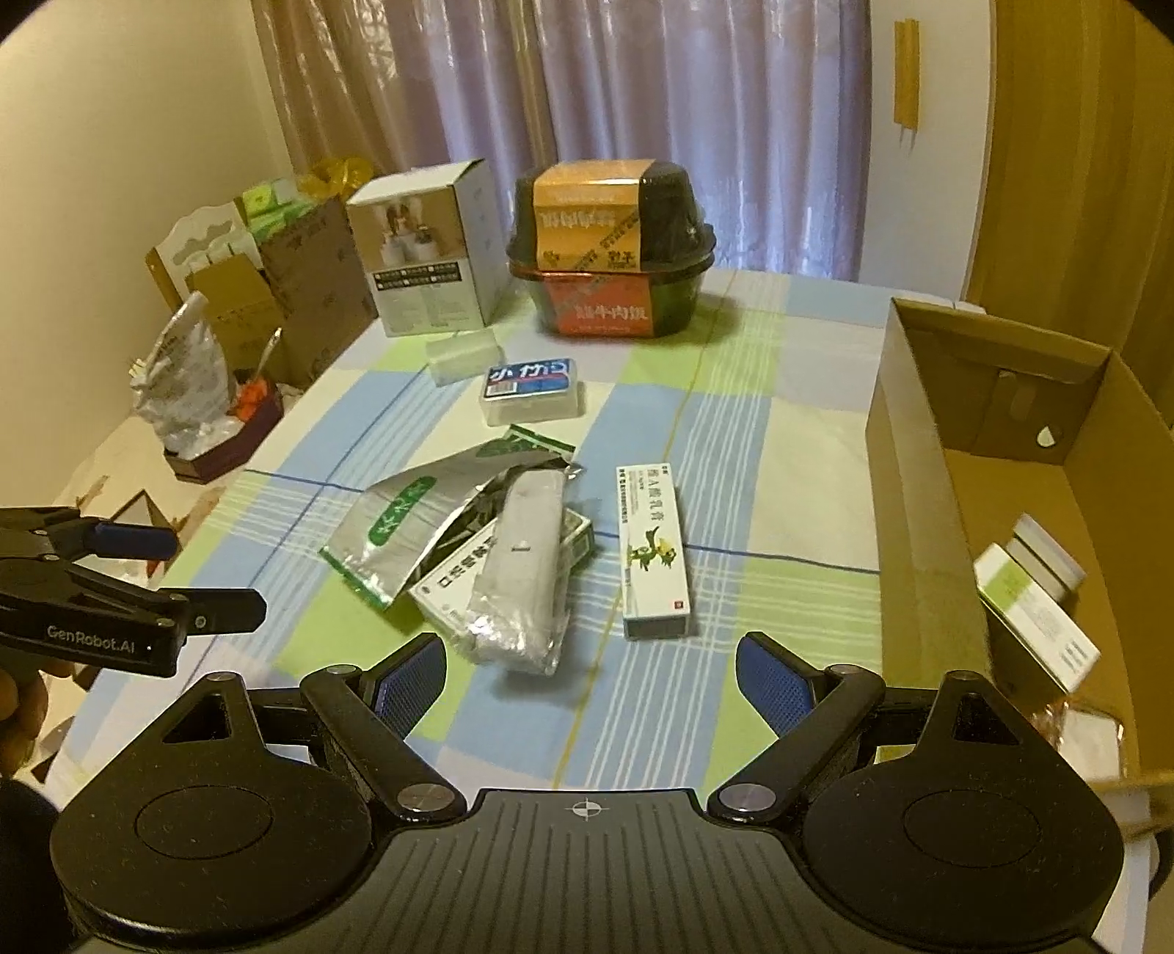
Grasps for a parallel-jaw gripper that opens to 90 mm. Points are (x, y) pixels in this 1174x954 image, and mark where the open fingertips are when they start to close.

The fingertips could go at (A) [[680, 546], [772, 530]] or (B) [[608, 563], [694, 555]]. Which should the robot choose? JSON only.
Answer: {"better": "B", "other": "finger_hits_object"}

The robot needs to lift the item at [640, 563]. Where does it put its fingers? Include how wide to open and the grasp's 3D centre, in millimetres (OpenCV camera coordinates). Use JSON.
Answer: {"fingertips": [[605, 554], [695, 547]], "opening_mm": 58, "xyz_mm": [41, 28, 356]}

